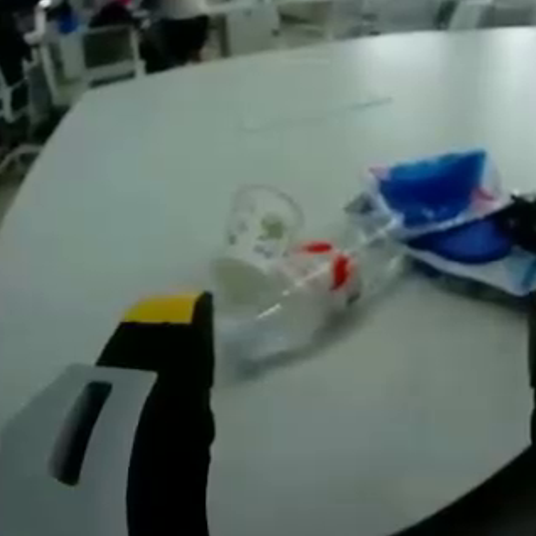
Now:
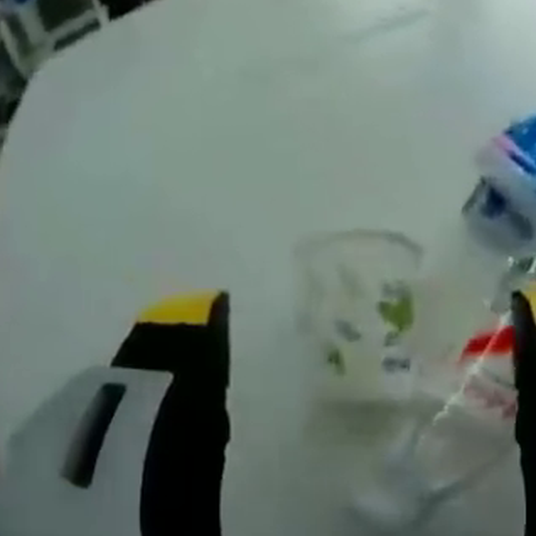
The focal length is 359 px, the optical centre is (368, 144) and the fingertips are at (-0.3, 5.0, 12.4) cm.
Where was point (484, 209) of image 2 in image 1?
[360, 210]
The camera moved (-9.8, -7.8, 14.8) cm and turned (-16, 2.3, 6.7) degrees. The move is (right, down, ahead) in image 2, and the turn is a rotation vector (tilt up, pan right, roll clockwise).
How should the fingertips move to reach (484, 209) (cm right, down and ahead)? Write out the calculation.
In image 1: (360, 210)
Lens distortion: small
Without the rotation = (360, 210) rotated by (16, -2.3, -6.7) degrees = (348, 110)
Shift in x = 348 − 484 = -136 px
Pixels from centre = 348 − 368 = -20 px
Depth = (focal length × move right − pixels from centre × move ahead) / shift = (359 × (-9.8) − (-20) × 14.8) / (-136) = (-3518.2 − (-296)) / (-136) = -3222.2 / (-136) = 23.7 cm
Right of the camera ≈ 8.1 cm
Down from the camera ≈ 4.6 cm
From the fingertips = (right, down, depth) − fingertips = (8.1, 4.6, 23.7) − (-0.3, 5.0, 12.4) = (8.4, -0.4, 11.3) cm
Between the fingers? no
